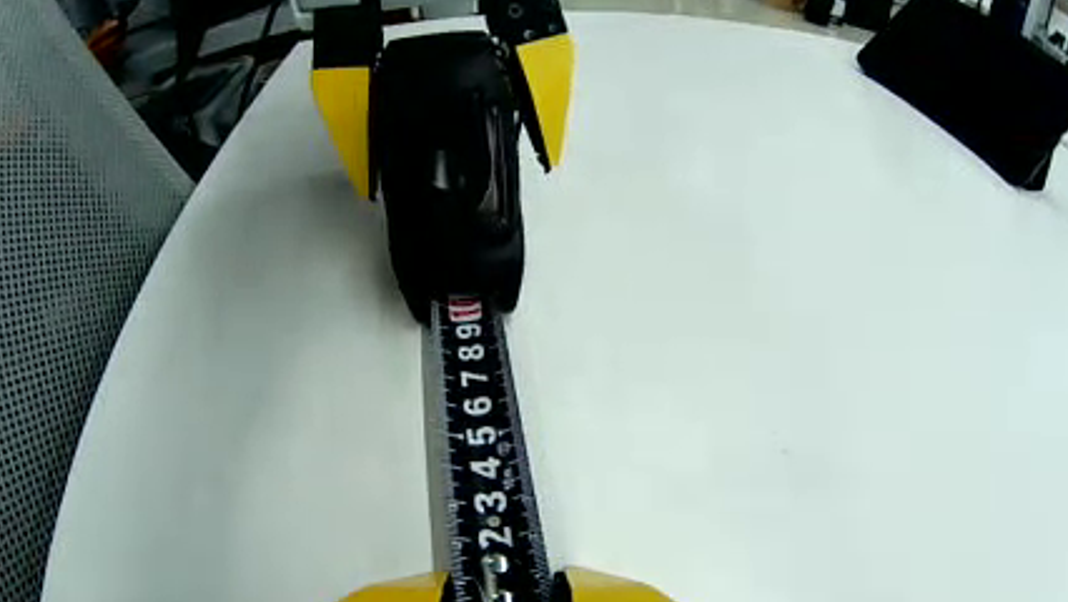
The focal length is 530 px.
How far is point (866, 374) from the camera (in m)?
0.161
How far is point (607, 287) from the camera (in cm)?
19.6
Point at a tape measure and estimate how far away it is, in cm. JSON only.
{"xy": [500, 568], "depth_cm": 11.9}
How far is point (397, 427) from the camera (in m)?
0.159
